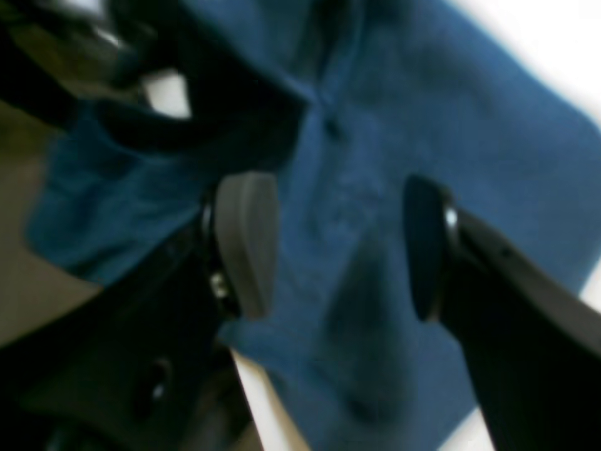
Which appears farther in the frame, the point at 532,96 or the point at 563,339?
the point at 532,96

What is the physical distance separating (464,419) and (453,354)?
3.2cm

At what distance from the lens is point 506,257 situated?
0.225 feet

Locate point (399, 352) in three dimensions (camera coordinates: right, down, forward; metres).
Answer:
(0.050, 0.064, 0.168)

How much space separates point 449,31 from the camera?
177 mm

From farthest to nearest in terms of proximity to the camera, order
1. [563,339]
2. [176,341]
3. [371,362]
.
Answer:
[371,362], [176,341], [563,339]

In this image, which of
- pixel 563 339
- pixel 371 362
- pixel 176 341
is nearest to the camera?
pixel 563 339

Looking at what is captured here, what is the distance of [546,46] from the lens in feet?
0.575

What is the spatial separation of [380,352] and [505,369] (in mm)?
112

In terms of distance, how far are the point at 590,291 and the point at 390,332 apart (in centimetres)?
11.2

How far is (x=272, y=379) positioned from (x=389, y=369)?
6.1 centimetres

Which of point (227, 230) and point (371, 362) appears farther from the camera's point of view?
point (371, 362)

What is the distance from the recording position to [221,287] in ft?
0.304

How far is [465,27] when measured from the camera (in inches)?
6.93

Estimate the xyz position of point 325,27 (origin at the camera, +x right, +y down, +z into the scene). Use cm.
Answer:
(1.5, -11.1, 19.1)

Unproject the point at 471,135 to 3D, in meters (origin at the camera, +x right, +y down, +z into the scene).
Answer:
(0.095, -0.050, 0.182)

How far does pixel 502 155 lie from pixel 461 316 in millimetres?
139

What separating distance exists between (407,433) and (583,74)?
214mm

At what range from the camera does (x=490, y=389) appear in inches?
2.74

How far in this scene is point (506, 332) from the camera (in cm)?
6.3

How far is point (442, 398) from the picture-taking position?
0.163 meters

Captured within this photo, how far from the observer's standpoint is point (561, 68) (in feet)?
0.568
